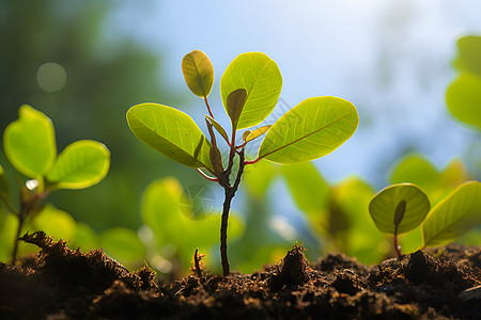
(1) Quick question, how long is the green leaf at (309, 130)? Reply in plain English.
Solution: Roughly 3.8 centimetres at its longest.
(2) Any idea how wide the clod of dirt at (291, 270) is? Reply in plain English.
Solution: 1.1 centimetres
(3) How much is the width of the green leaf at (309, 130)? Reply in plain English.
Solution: Best guess: 2.0 centimetres.
